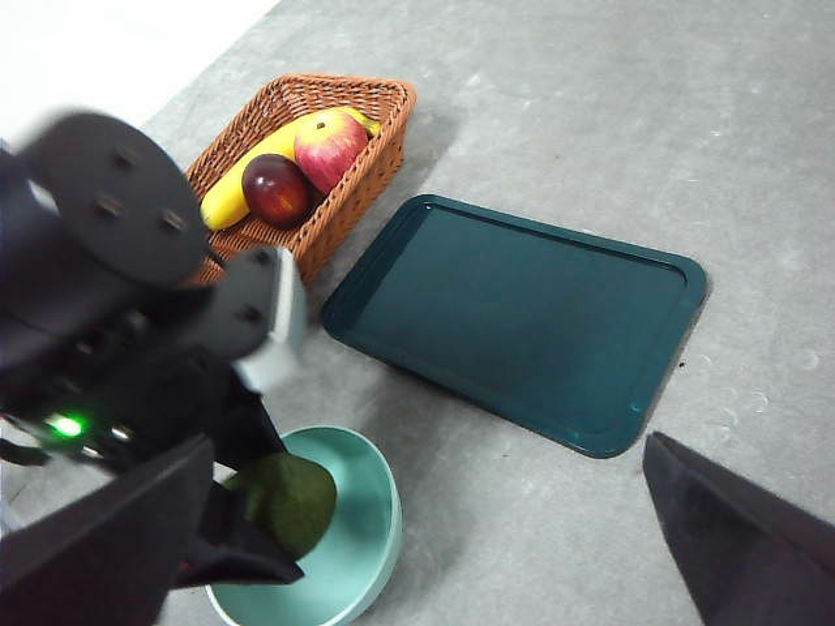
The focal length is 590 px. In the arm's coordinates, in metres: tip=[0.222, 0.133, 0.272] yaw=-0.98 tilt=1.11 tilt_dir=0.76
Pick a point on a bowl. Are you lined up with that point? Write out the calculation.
Bowl: at (372, 523)
Spot straight below the gripper: below the picture
Gap right in the picture: about -0.112 m
Gap up in the picture: about 0.080 m
Picture right, in the arm's axes = (cos(yaw), sin(yaw)) = (cos(-0.98), sin(-0.98)) = (0.557, -0.830)
Picture up, in the arm's axes = (-sin(yaw), cos(yaw)) = (0.830, 0.557)
Move = gap right * picture right + gap up * picture up = -0.112 * (0.557, -0.830) + 0.080 * (0.830, 0.557) = (0.004, 0.138) m
Goal = tip + move = (0.222, 0.133) + (0.004, 0.138) = (0.226, 0.271) m
Length of the move = sqrt(0.004^2 + 0.138^2) = 0.138 m
Lined up (within 0.02 m)? 0.138 >= 0.02, so no
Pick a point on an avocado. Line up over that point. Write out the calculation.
Avocado: at (290, 501)
Spot straight below the gripper: below the picture
Gap right in the picture: about -0.105 m
Gap up in the picture: about 0.051 m
Picture right, in the arm's axes = (cos(yaw), sin(yaw)) = (cos(-0.98), sin(-0.98)) = (0.557, -0.830)
Picture up, in the arm's axes = (-sin(yaw), cos(yaw)) = (0.830, 0.557)
Move = gap right * picture right + gap up * picture up = -0.105 * (0.557, -0.830) + 0.051 * (0.830, 0.557) = (-0.016, 0.116) m
Goal = tip + move = (0.222, 0.133) + (-0.016, 0.116) = (0.206, 0.249) m
Length of the move = sqrt((-0.016)^2 + 0.116^2) = 0.117 m
Lined up before the move (within 0.02 m)? 0.117 >= 0.02, so no
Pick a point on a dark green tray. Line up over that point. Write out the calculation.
Dark green tray: at (522, 314)
Spot straight below the gripper: below the picture
Gap right in the picture: about -0.004 m
Gap up in the picture: about 0.225 m
Picture right, in the arm's axes = (cos(yaw), sin(yaw)) = (cos(-0.98), sin(-0.98)) = (0.557, -0.830)
Picture up, in the arm's axes = (-sin(yaw), cos(yaw)) = (0.830, 0.557)
Move = gap right * picture right + gap up * picture up = -0.004 * (0.557, -0.830) + 0.225 * (0.830, 0.557) = (0.185, 0.129) m
Goal = tip + move = (0.222, 0.133) + (0.185, 0.129) = (0.407, 0.262) m
Length of the move = sqrt(0.185^2 + 0.129^2) = 0.226 m
Lined up before the move (within 0.02 m)? 0.226 >= 0.02, so no
